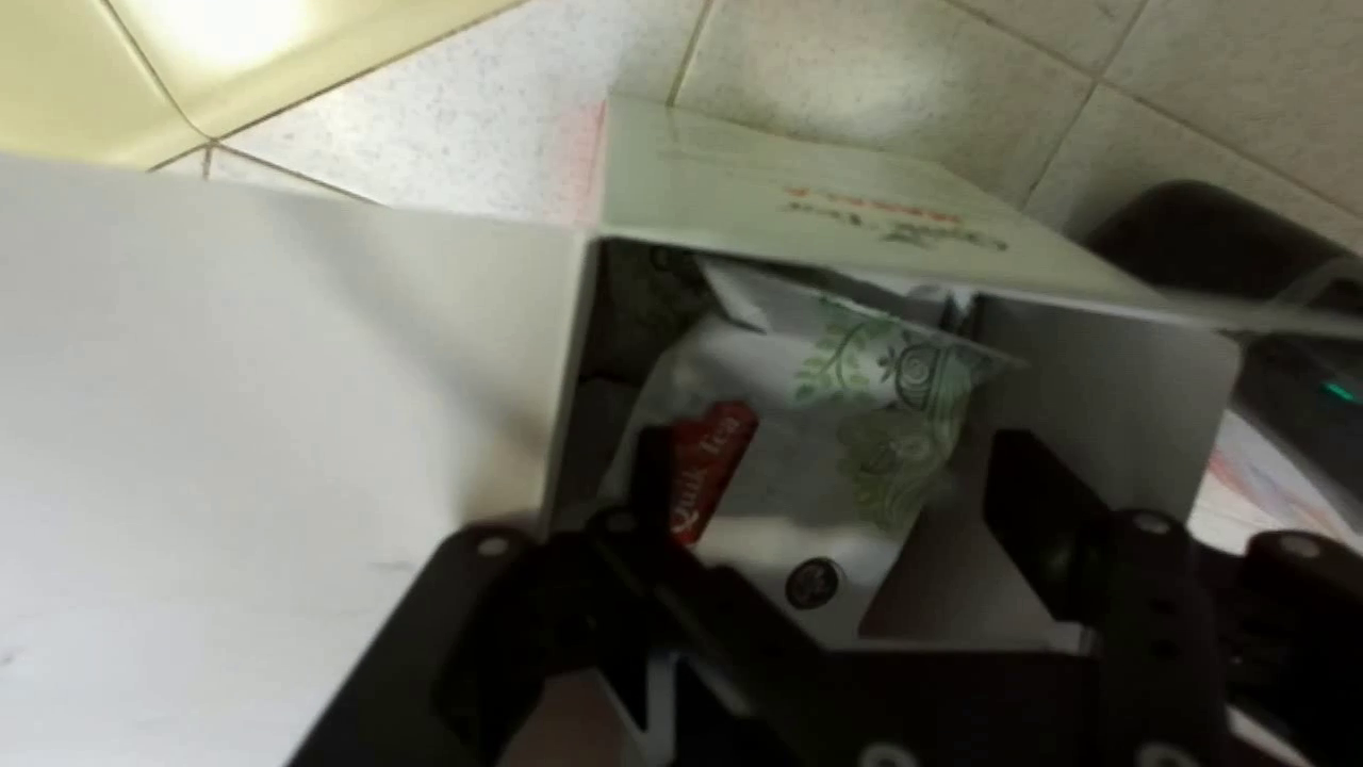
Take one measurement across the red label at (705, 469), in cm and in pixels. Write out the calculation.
Actual size ≈ 1.3 cm
Opposite edges: (673, 453), (728, 481)
Size in the image = sqrt((728 - 673)^2 + (481 - 453)^2) = 62 px
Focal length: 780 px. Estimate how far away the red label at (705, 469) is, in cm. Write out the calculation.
Distance from the camera = focal length * actual size / size in the image = 780 * 1.3 / 62 = 16.4 cm
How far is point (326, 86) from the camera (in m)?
0.203
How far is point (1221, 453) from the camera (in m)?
0.197
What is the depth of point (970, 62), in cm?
21.6
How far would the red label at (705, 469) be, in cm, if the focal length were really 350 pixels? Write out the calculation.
Distance from the camera = focal length * actual size / size in the image = 350 * 1.3 / 62 = 7.3 cm
